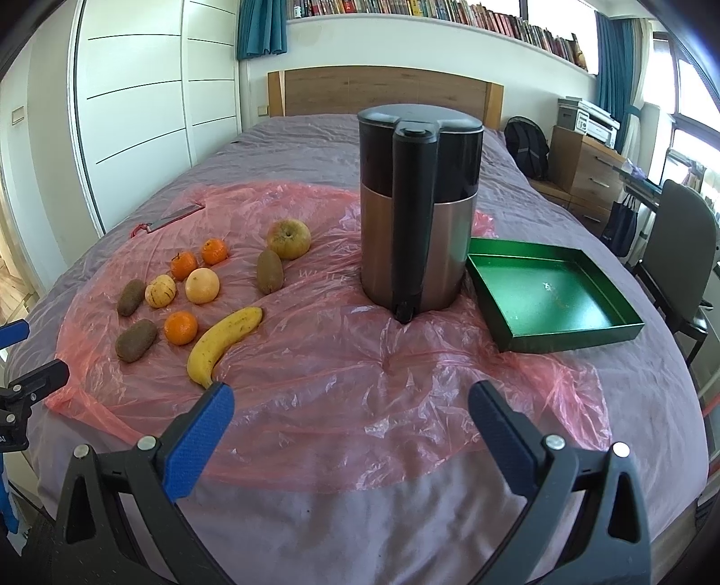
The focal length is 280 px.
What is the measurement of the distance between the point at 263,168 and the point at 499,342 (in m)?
0.850

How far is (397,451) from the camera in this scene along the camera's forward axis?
7.81 inches

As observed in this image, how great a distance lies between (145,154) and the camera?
871mm

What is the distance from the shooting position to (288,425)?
21.3cm

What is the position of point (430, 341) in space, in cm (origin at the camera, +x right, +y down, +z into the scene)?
(8.1, 4.0, 27.6)

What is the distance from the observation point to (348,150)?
1001mm

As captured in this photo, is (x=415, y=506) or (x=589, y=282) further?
(x=589, y=282)

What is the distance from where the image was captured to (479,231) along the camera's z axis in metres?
0.434

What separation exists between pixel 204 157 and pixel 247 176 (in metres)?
0.936

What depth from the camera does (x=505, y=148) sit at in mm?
1240

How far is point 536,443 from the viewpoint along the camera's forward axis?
0.201 feet

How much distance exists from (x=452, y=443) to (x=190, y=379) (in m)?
0.264

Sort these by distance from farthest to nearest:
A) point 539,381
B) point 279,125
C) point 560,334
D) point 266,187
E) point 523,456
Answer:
point 279,125
point 266,187
point 560,334
point 539,381
point 523,456

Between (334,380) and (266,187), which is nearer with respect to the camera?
(334,380)

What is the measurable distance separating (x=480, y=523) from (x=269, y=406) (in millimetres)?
207

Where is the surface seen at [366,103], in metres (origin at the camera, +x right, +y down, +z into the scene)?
(0.098, -1.267, 1.439)

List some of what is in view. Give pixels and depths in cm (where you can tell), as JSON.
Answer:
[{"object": "empty green tray", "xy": [546, 295], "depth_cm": 35.2}, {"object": "chair", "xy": [686, 256]}, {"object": "banana", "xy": [223, 336], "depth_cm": 28.7}]

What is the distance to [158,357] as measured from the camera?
26.8 centimetres
